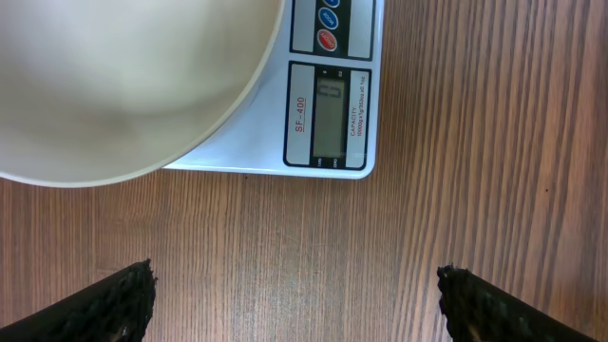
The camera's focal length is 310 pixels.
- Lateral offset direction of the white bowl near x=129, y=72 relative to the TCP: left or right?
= left
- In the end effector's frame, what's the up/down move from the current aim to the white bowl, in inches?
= 2 up
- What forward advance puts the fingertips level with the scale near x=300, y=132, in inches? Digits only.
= 5
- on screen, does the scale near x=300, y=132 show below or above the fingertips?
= above
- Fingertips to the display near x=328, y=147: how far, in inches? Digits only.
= 5
